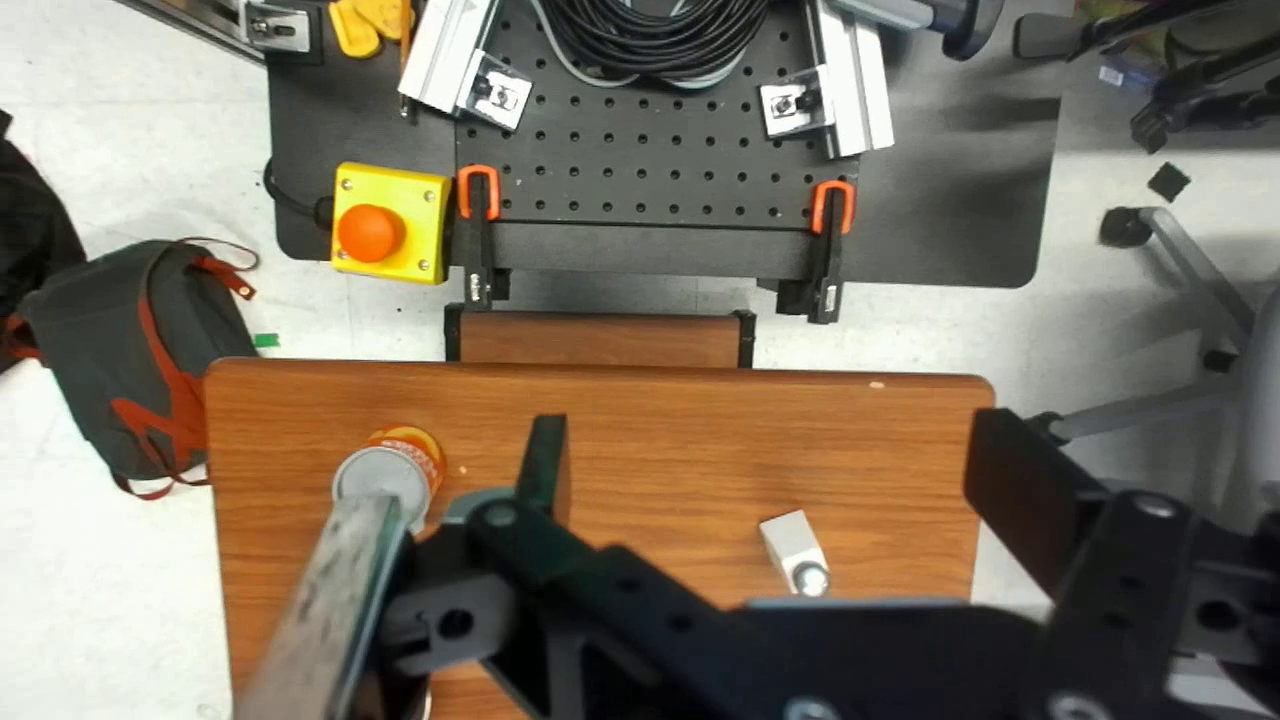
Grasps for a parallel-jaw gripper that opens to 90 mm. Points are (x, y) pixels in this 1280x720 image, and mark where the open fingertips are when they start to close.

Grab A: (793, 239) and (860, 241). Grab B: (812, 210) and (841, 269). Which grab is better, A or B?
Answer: A

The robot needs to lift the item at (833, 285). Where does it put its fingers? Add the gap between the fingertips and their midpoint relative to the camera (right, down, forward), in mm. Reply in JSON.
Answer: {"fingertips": [[801, 250], [850, 254]], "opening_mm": 38, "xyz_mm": [142, -83, 557]}

